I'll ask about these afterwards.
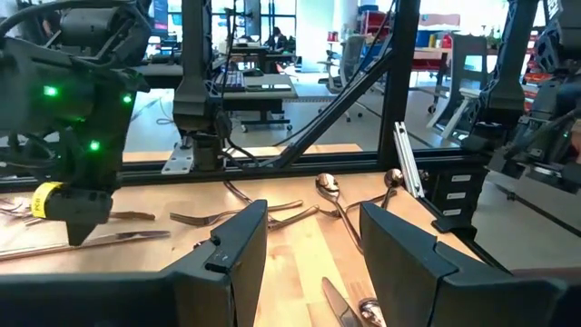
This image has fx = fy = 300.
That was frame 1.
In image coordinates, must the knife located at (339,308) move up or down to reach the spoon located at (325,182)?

up

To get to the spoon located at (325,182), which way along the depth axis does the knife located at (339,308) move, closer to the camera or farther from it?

farther

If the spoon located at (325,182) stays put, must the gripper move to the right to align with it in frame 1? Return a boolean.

true

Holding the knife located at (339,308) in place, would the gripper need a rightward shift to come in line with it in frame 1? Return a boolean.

true

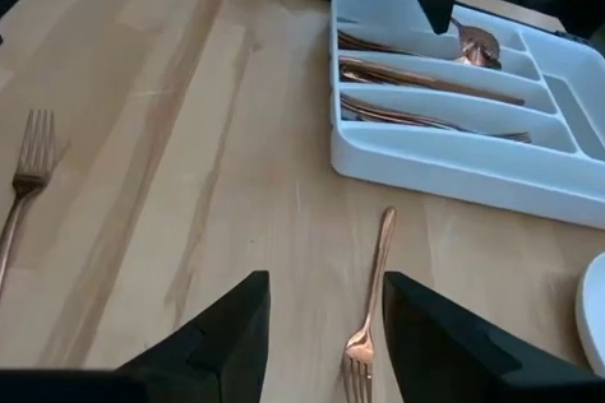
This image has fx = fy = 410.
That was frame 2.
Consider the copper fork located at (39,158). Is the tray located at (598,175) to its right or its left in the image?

right

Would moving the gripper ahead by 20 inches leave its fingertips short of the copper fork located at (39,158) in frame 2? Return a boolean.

false

